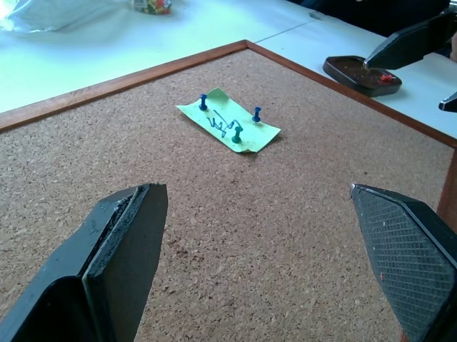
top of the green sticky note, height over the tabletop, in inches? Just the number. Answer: 0.6
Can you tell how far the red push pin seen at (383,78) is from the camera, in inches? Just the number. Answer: 14.7
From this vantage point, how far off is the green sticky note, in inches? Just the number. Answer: 9.8
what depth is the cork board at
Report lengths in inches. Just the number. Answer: 6.4
